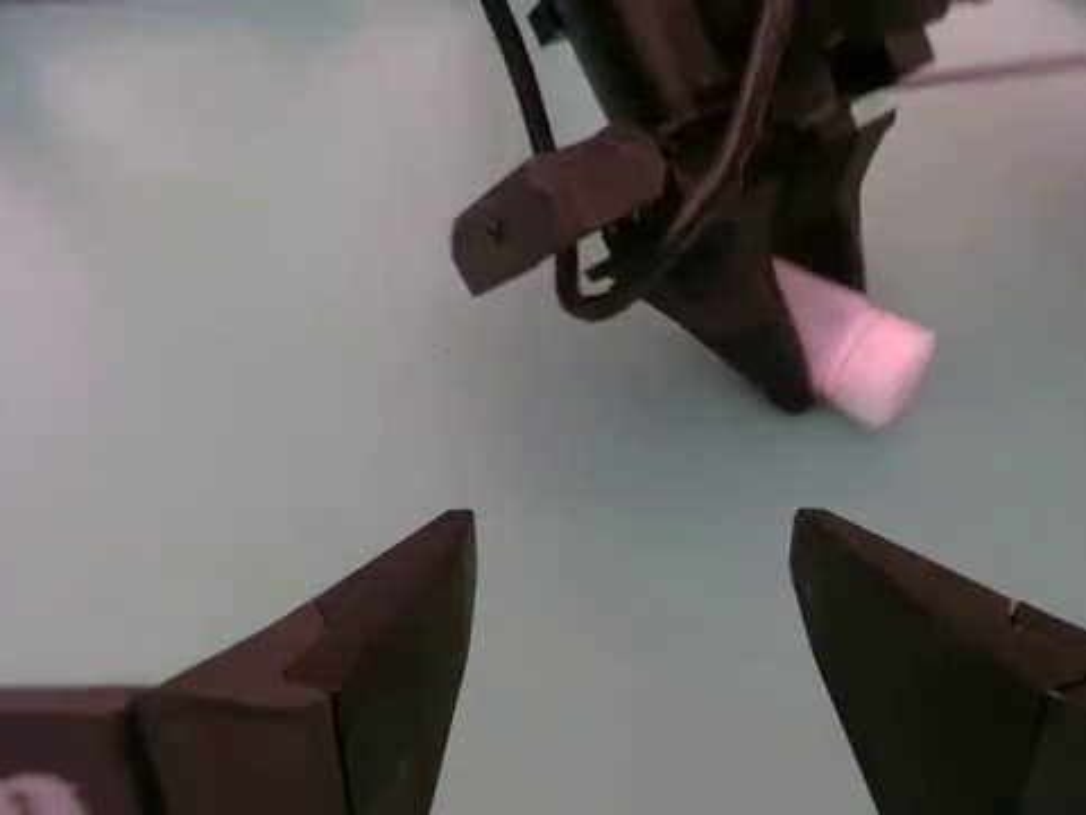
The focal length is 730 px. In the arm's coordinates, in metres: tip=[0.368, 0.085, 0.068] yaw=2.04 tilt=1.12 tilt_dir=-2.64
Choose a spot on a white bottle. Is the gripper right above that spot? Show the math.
White bottle: at (867, 349)
Spot straight below the gripper: (631, 737)
Gap right in the picture ≈ 0.076 m
Gap up in the picture ≈ 0.098 m
Picture right, in the arm's axes = (cos(yaw), sin(yaw)) = (cos(2.04), sin(2.04)) = (-0.452, 0.892)
Picture up, in the arm's axes = (-sin(yaw), cos(yaw)) = (-0.892, -0.452)
Move = gap right * picture right + gap up * picture up = 0.076 * (-0.452, 0.892) + 0.098 * (-0.892, -0.452) = (-0.122, 0.023) m
Target = tip + move = (0.368, 0.085) + (-0.122, 0.023) = (0.246, 0.108) m
Length of the move = sqrt((-0.122)^2 + 0.023^2) = 0.124 m
Lined up (within 0.02 m)? 0.124 >= 0.02, so no
